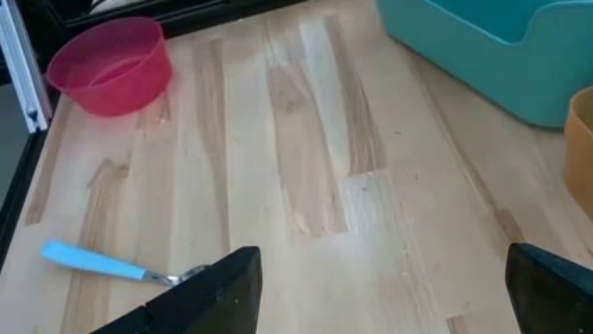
| the teal handle seen at column 70, row 256 fingertip range | 0.319 metres |
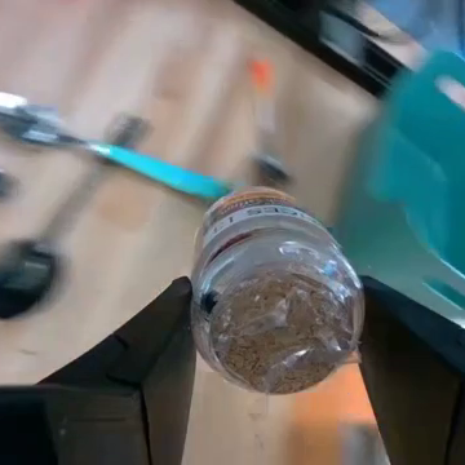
| the metal spoon seen at column 27, row 269 fingertip range | 0.218 metres |
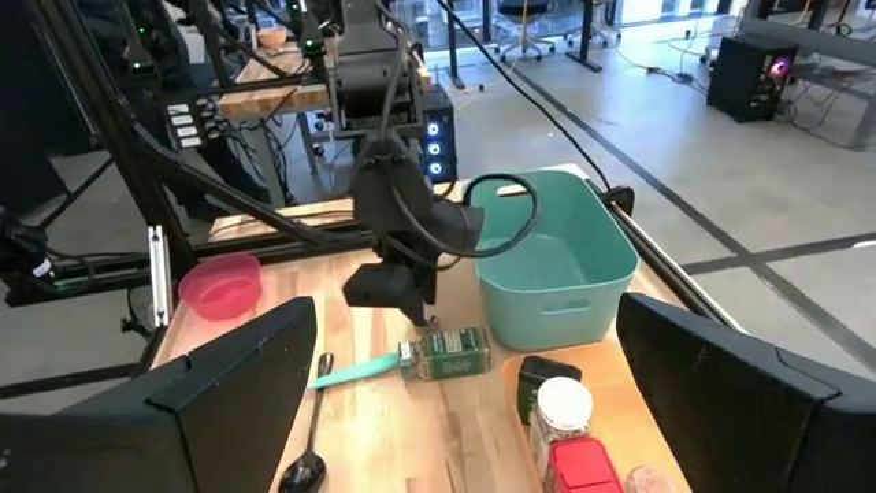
| the white-lidded jar fingertip range | 0.313 metres |
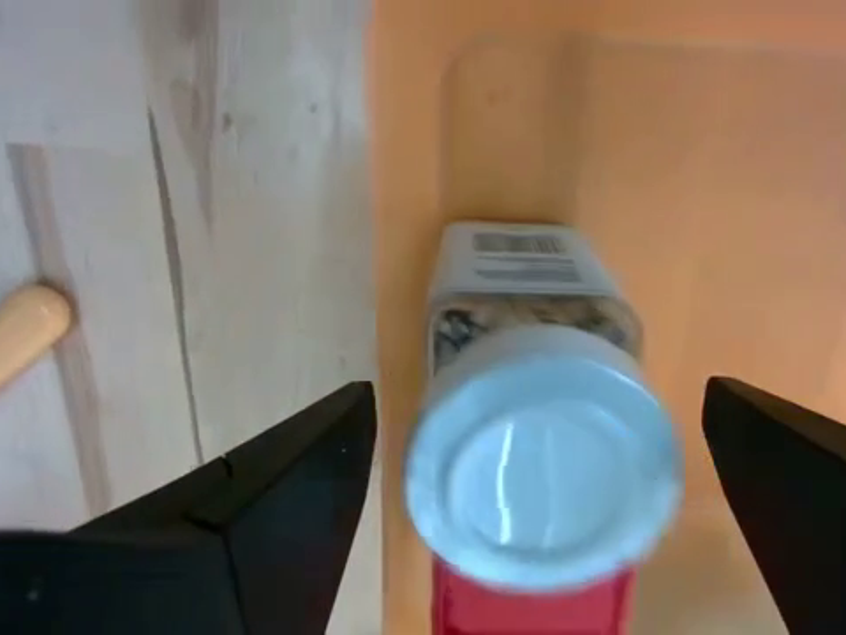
| the white-lidded jar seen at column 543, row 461 fingertip range | 0.020 metres |
